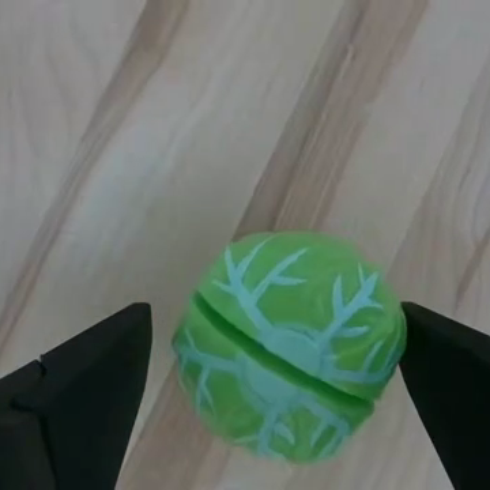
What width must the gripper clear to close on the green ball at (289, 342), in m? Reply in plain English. Looks like 0.045 m.
